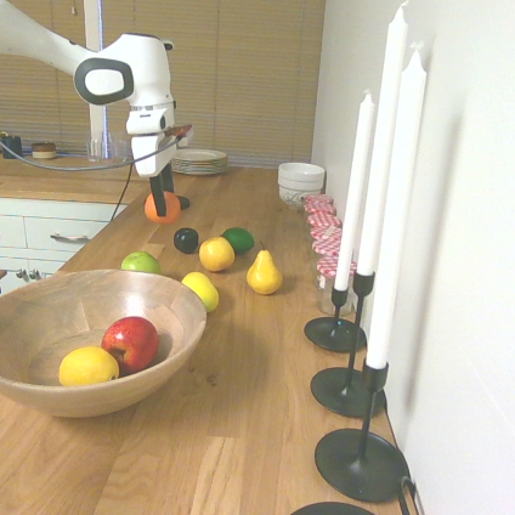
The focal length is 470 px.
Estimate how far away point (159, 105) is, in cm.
90.2
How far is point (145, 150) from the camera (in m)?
0.873
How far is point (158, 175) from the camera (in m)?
0.933
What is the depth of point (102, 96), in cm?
87.0
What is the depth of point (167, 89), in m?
0.913
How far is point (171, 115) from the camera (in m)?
0.929
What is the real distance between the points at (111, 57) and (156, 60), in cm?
8.1
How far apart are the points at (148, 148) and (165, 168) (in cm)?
14.5
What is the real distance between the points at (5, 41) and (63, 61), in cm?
12.0
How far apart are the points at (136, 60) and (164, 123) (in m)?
0.123
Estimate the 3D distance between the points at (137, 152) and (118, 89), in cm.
12.0
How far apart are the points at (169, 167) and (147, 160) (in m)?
0.141
